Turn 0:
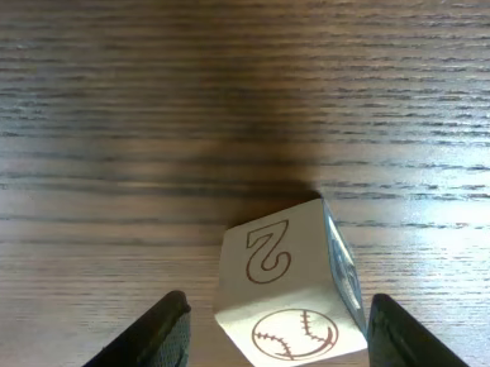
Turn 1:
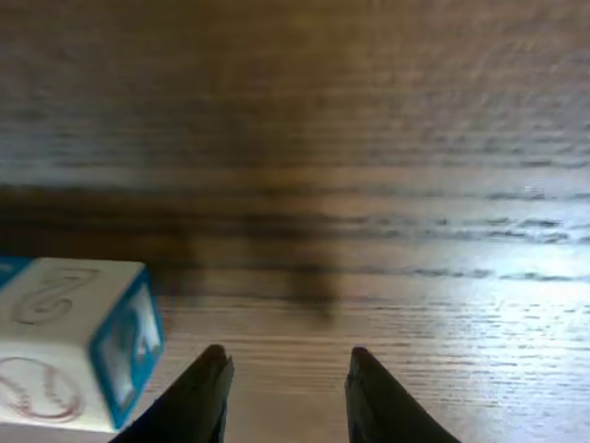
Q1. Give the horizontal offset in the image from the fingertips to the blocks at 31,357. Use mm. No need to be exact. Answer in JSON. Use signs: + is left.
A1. {"left_mm": 51}

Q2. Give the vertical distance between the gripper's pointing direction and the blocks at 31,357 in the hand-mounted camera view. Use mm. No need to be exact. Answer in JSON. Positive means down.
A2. {"down_mm": -13}

